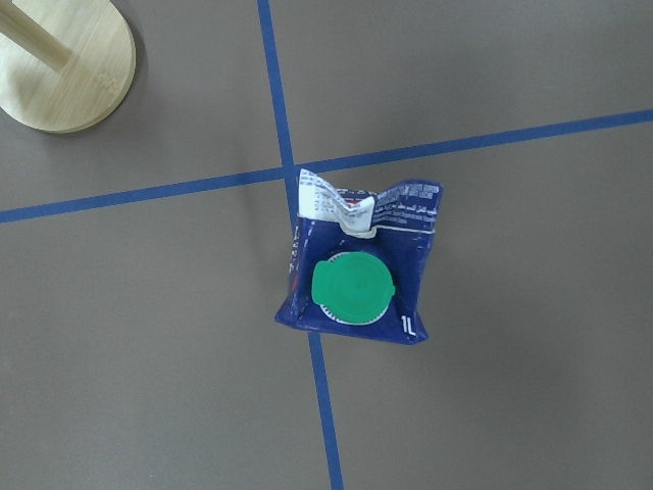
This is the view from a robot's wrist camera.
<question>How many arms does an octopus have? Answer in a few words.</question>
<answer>Eight arms</answer>
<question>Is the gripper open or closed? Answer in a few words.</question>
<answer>Can't tell; no gripper is visible.</answer>
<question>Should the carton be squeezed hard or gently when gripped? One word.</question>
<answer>Gently</answer>
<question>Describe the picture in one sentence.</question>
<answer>A dark blue carton with a green cap stands on a grey surface marked with crossing blue lines, with part of a round wooden object in the top left corner.</answer>
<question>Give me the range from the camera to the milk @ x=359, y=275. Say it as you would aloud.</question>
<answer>Twenty centimetres</answer>
